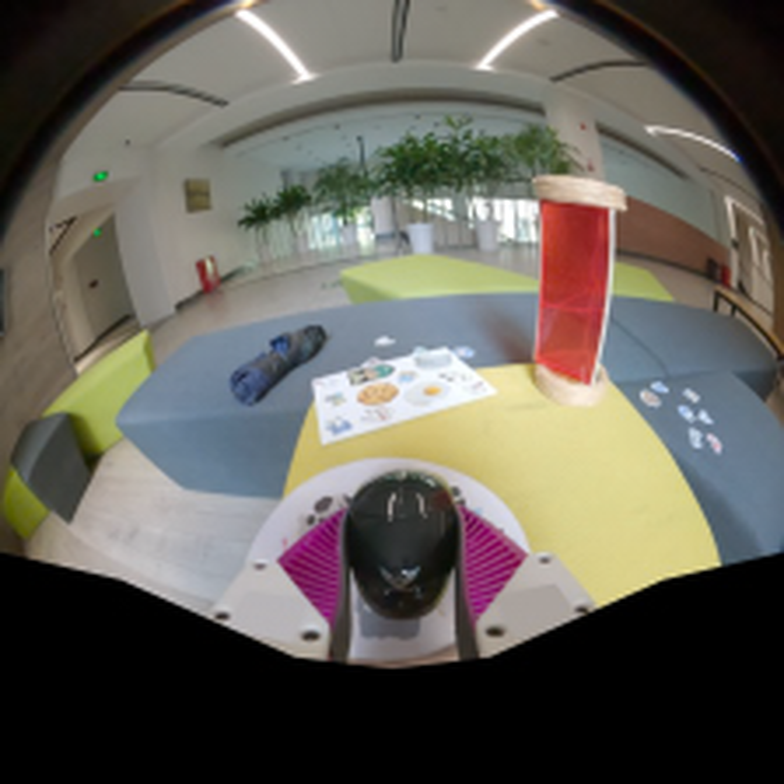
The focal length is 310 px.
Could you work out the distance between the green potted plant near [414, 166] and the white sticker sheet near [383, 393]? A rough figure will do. approx 3709 millimeters
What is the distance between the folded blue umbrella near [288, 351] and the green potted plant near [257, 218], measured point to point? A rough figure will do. Best guess: 6230 millimeters.
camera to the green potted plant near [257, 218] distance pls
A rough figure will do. I'd say 5065 millimeters.
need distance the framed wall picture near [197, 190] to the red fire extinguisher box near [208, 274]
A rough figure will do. Roughly 1665 millimeters.
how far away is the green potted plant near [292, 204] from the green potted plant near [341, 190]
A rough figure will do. 1022 millimeters or so.
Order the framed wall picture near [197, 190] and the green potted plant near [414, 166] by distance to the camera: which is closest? The closer one is the green potted plant.
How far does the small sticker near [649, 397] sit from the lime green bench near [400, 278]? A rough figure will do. 881 millimeters or so.
